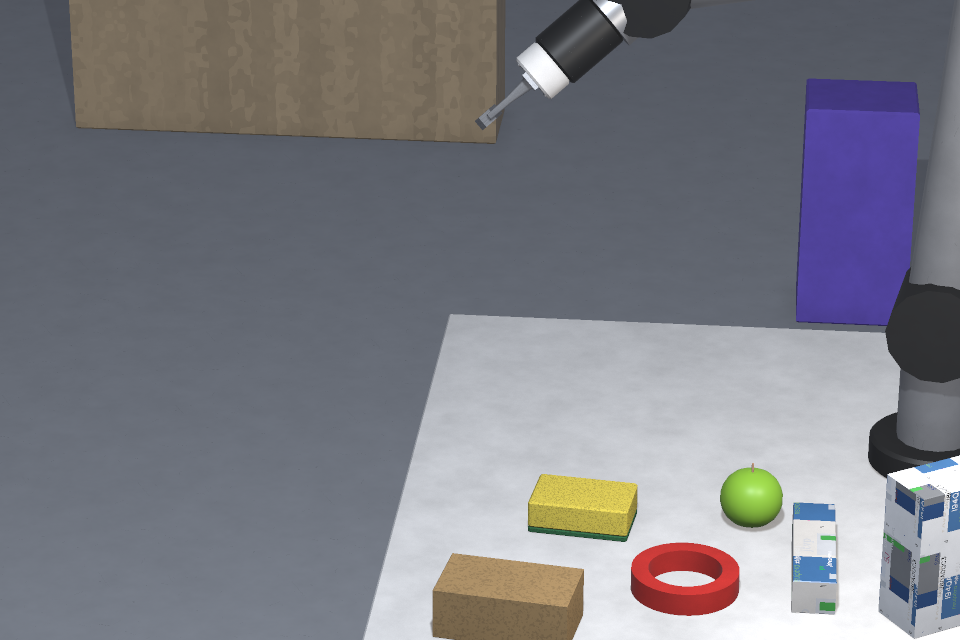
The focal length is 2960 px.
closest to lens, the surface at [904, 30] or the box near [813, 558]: The box near [813, 558]
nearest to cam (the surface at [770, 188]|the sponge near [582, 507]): The sponge near [582, 507]
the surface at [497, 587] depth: 2.93 m
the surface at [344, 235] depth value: 5.75 m
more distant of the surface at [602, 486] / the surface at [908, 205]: The surface at [908, 205]
